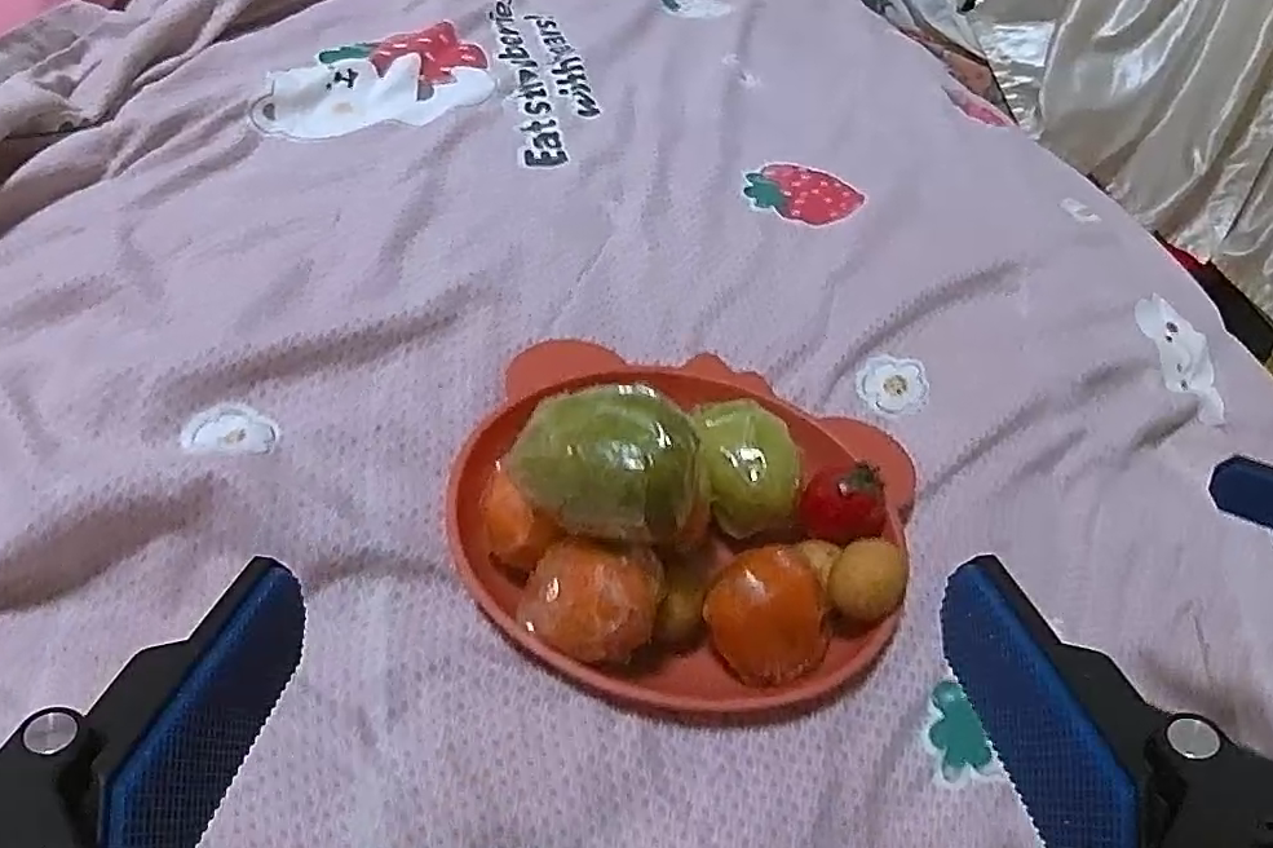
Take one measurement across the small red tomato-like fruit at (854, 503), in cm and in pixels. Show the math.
Actual size ≈ 2.9 cm
Edges: (800, 510), (884, 500)
Size in the image = sqrt((884 - 800)^2 + (510 - 500)^2) = 85 px
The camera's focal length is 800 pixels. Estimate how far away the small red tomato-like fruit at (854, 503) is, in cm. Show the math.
Distance = focal length * actual size / size in the image = 800 * 2.9 / 85 = 27.3 cm
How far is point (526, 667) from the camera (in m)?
0.23
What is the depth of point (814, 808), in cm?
20.6
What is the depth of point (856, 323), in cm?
35.2
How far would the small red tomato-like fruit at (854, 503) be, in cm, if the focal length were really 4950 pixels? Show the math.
Distance = focal length * actual size / size in the image = 4950 * 2.9 / 85 = 168.9 cm
